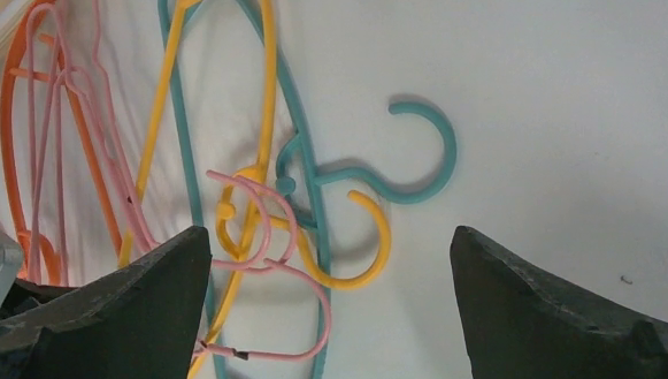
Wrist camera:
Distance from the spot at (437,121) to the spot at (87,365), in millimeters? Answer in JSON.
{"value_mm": 237}
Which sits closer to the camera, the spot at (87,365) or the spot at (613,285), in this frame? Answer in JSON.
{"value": "spot at (87,365)"}
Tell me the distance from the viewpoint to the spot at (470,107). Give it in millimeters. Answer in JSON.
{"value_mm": 275}
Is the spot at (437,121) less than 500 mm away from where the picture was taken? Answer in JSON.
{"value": true}
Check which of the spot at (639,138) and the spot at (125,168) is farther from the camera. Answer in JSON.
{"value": "spot at (125,168)"}
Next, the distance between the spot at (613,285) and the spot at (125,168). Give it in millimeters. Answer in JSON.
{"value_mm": 324}
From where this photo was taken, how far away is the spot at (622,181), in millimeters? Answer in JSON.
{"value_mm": 248}
